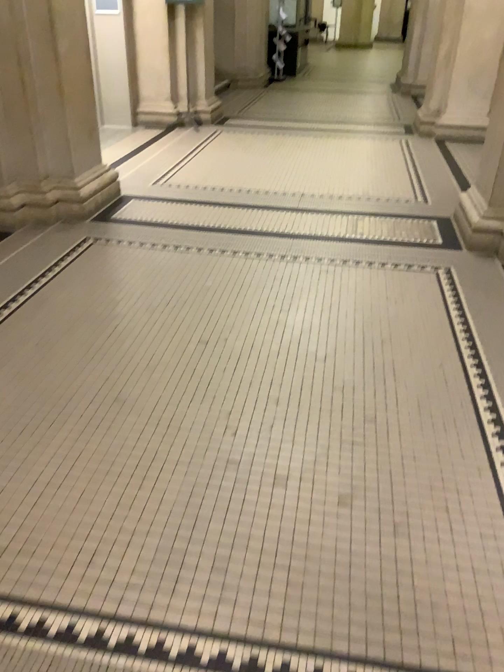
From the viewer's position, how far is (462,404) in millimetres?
2326

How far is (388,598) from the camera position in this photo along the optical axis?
1.54 meters

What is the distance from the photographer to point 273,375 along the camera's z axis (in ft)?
8.09

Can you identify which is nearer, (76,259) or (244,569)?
(244,569)

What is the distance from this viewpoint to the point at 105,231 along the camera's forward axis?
158 inches

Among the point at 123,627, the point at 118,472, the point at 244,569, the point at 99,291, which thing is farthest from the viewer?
the point at 99,291

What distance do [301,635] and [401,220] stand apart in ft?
11.5

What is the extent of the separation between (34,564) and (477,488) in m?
1.44

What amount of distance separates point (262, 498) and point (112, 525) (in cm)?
48

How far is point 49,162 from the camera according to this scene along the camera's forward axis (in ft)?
13.3

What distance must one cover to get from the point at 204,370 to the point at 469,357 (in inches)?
49.1

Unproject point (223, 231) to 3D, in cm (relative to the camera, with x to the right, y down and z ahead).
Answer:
(-20, -71, 405)

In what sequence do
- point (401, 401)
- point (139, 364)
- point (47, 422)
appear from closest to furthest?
point (47, 422) < point (401, 401) < point (139, 364)

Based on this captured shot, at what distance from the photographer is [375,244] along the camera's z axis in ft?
12.8

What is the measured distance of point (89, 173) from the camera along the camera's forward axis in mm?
4301

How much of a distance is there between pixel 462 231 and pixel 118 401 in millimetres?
2862

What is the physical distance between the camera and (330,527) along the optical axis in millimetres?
1740

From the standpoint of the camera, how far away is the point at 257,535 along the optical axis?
5.59 ft

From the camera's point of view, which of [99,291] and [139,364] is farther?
[99,291]

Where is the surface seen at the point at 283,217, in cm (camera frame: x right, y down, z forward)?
(25, -87, 436)

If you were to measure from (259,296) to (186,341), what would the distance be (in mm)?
621

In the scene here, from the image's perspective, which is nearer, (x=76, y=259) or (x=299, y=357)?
(x=299, y=357)

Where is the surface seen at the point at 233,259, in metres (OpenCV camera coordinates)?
(-0.11, -0.44, 3.59)
